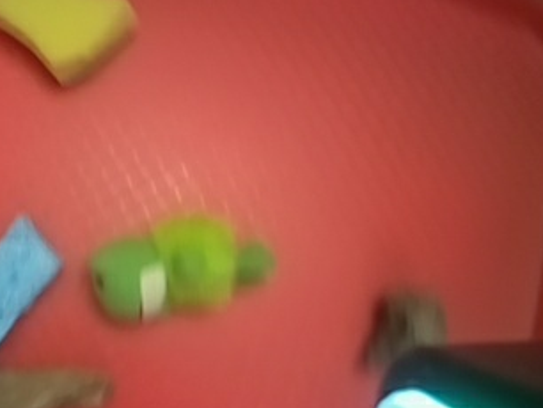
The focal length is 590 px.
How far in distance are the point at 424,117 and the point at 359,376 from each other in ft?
0.412

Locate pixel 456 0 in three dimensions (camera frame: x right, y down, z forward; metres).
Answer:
(0.092, -0.101, 0.308)

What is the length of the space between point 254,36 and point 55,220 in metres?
0.125

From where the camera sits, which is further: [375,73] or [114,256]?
[375,73]

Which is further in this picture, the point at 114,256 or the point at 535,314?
the point at 535,314

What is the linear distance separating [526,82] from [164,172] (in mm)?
187

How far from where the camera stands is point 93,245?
9.60 inches

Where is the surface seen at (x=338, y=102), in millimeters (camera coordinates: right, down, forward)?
(31, -48, 284)

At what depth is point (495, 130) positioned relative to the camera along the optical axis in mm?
302

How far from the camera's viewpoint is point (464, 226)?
0.290m

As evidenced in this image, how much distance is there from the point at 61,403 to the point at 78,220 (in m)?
0.077

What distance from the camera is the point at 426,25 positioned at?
30.2 centimetres

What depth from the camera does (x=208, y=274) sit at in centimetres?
22.3

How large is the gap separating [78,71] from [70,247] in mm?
75

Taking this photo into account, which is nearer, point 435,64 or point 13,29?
point 13,29

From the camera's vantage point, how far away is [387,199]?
0.926ft

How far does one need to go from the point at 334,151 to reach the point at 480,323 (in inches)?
4.12

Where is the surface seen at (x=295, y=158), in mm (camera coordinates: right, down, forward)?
(11, -21, 274)

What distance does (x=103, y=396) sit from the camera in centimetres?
22.9

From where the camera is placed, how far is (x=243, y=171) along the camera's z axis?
10.50 inches

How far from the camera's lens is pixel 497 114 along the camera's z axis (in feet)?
0.997
